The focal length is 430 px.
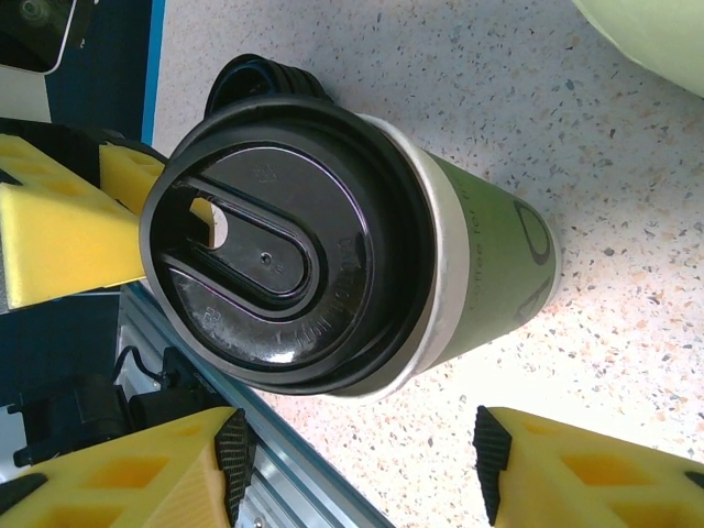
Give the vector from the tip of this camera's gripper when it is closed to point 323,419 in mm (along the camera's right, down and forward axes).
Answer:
(-23, 74, 215)

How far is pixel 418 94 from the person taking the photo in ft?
0.80

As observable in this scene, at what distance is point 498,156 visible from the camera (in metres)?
0.21

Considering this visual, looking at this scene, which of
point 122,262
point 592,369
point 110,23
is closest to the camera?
point 122,262

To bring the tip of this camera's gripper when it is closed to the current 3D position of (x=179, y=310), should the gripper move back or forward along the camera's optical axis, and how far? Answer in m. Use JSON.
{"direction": "forward", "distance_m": 0.026}

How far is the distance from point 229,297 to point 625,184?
0.519ft

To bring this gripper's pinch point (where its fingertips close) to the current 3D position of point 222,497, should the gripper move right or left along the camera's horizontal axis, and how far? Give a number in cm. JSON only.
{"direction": "left", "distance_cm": 2.6}

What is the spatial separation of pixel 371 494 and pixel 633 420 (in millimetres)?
167

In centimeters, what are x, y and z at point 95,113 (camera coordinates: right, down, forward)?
(-35.1, -21.0, 58.0)

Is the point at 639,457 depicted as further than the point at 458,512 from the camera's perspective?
No

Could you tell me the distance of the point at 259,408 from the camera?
1.221 ft

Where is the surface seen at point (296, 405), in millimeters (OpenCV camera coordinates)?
(-44, 105, 331)

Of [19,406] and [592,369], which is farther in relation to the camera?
[19,406]

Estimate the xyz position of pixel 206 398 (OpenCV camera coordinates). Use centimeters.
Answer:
(-14.6, 12.9, 42.5)

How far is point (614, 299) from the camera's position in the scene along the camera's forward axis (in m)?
0.17

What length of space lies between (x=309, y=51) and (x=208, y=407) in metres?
0.33

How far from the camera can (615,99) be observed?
0.17 metres

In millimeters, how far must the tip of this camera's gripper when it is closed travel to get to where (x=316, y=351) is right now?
20

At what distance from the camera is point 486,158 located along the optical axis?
21.5 cm

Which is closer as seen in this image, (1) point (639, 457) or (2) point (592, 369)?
(1) point (639, 457)

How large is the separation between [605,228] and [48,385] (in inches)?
16.58

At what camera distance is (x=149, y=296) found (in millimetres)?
582

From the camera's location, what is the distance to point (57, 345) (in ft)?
2.06

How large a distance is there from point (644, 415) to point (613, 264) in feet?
0.20

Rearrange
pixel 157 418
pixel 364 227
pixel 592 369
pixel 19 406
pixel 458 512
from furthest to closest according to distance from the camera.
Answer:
1. pixel 157 418
2. pixel 19 406
3. pixel 458 512
4. pixel 592 369
5. pixel 364 227

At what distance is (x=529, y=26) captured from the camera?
0.20 meters

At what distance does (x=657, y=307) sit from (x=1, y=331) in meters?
0.72
